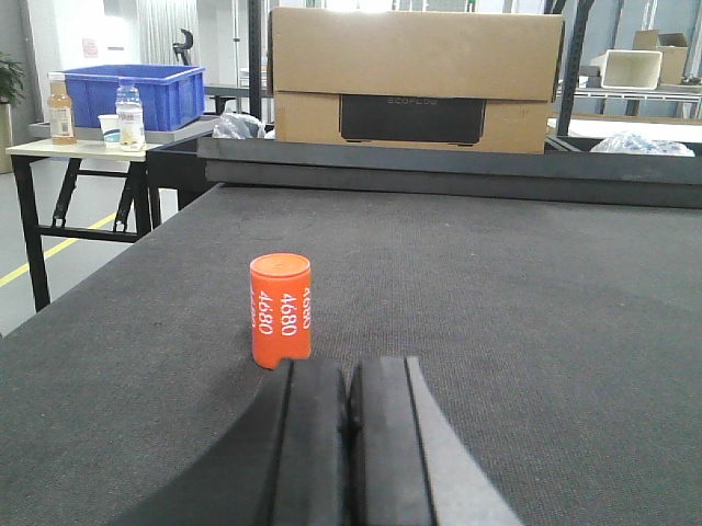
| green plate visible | No. |
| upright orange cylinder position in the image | (282, 310) |
